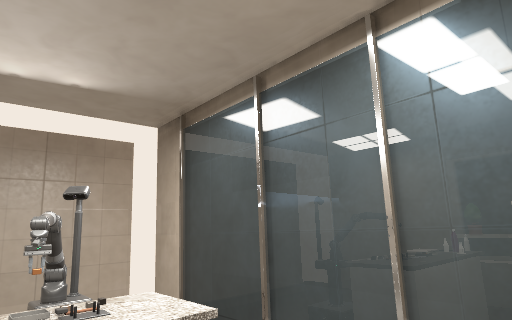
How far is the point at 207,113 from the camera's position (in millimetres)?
3982

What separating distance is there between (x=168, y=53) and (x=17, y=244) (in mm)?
3478

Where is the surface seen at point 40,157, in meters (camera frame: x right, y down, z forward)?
(-3.009, -0.035, 4.831)

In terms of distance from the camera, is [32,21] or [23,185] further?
[23,185]

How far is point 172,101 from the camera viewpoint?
156.54 inches

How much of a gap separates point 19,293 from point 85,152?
204.0 centimetres

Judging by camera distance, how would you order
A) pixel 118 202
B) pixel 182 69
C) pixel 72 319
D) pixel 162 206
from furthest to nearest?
pixel 118 202, pixel 162 206, pixel 182 69, pixel 72 319

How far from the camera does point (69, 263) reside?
15.886 ft

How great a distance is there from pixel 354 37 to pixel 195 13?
1.15 metres

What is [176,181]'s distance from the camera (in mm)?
4391

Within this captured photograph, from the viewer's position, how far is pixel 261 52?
294.0 cm

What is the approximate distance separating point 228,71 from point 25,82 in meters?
1.97

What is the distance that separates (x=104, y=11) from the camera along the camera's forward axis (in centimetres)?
231.7

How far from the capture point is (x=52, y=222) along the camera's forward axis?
1.86 metres

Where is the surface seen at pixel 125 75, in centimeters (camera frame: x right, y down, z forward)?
(-123.4, -79.9, 327.3)

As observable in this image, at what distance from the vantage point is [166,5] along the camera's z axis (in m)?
2.28

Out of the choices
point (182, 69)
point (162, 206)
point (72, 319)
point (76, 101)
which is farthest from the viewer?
point (162, 206)

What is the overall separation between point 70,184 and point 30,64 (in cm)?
246.0

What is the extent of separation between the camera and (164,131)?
4.80 m

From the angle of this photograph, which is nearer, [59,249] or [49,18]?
[59,249]

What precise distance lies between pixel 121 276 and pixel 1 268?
1.53 m

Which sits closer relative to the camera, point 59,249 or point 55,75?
point 59,249

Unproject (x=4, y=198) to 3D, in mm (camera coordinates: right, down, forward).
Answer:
(-3261, 499, 4487)
